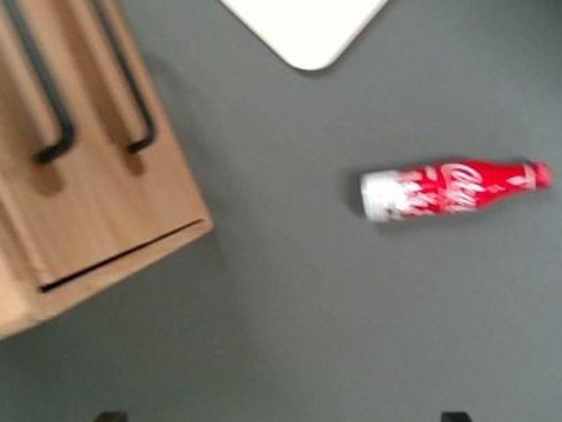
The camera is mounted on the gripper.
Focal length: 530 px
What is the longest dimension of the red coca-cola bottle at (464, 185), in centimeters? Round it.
Approx. 19cm.

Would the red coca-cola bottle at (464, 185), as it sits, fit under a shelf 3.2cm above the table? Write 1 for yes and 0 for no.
0

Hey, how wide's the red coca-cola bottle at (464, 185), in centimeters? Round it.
Approx. 5cm.

